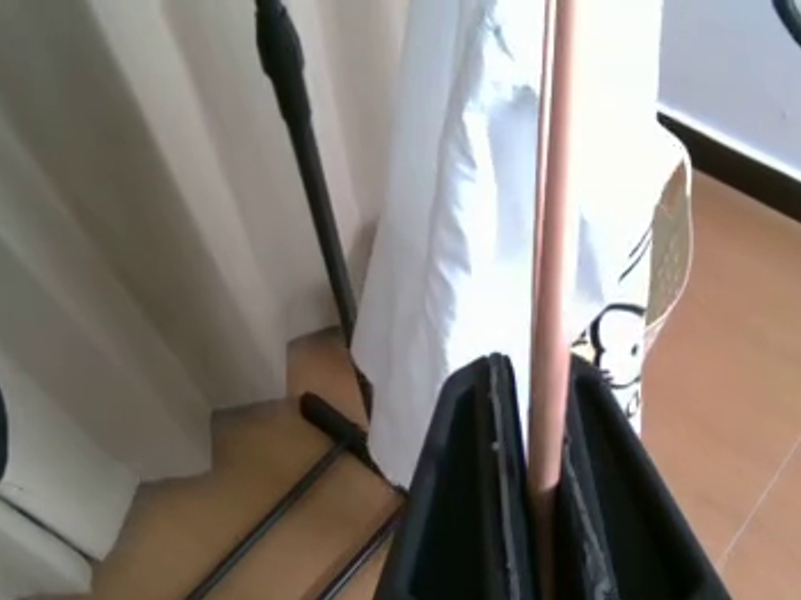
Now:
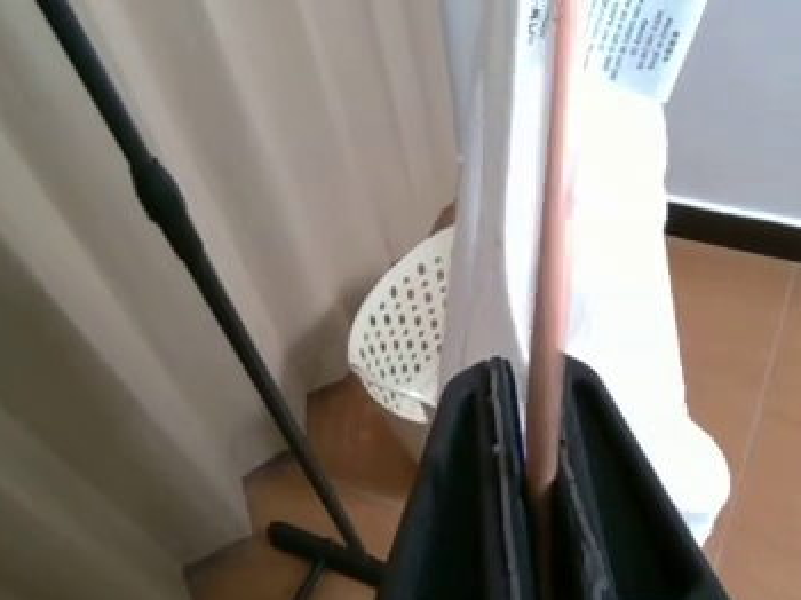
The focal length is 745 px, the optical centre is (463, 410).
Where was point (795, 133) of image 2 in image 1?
out of view
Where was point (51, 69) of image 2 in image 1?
out of view
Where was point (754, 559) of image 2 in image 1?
[763, 562]
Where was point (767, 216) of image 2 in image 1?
out of view
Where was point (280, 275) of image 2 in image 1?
[376, 148]
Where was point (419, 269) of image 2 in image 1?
hidden
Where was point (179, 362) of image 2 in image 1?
[256, 212]
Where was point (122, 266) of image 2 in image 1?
[222, 100]
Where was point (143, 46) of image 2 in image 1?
out of view
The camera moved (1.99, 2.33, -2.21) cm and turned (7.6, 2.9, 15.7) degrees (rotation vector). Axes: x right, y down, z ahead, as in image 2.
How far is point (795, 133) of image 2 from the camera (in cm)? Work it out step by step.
Match in image 1: out of view, so can't triangulate
Estimated depth ≈ 135.3 cm
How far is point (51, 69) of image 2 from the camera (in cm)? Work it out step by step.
Match in image 1: out of view, so can't triangulate
Estimated depth ≈ 75.4 cm
